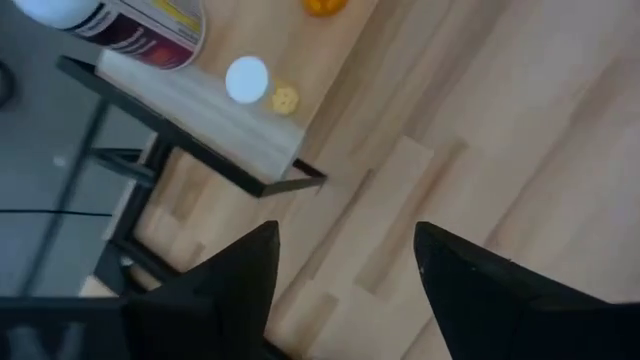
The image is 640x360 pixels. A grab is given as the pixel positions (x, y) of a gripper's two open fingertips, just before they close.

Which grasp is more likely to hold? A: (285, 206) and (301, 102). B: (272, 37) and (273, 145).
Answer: B

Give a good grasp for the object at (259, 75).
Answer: [[251, 124], [285, 57]]

